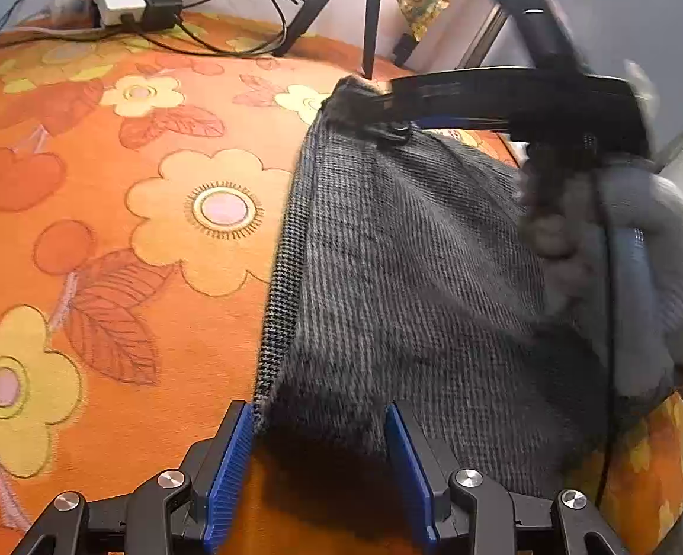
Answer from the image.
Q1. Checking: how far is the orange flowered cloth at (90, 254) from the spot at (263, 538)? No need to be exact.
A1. 14 cm

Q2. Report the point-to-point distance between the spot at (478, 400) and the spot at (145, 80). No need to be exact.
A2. 32 cm

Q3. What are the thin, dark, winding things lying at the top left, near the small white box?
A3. They are electrical cables.

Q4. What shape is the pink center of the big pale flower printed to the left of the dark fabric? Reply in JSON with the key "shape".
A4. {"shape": "round"}

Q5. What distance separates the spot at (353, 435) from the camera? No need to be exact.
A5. 11 cm

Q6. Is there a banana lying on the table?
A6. No, there is no banana in view.

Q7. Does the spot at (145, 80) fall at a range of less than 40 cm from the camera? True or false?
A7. true

